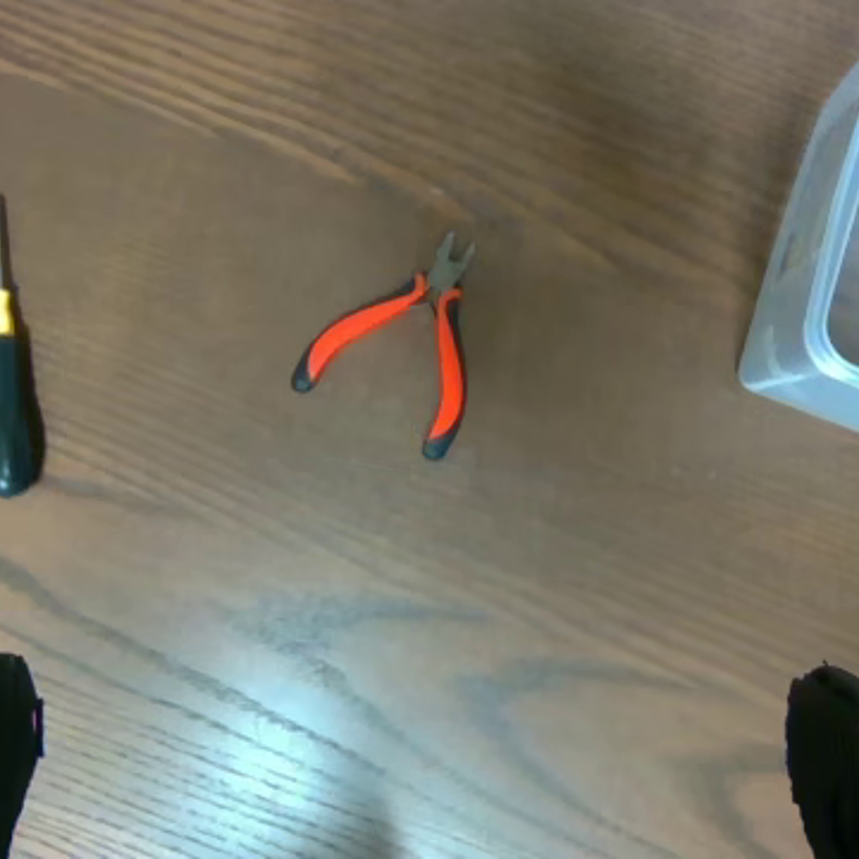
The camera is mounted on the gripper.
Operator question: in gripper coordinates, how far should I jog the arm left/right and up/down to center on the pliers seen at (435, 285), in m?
Right: 0.01m, down: 0.03m.
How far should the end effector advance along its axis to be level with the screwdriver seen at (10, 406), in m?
0.26m.
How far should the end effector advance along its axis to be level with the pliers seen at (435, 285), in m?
0.30m.
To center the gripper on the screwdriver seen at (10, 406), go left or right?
Left.
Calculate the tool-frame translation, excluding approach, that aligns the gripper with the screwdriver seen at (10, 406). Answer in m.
Left: 0.19m, down: 0.08m.
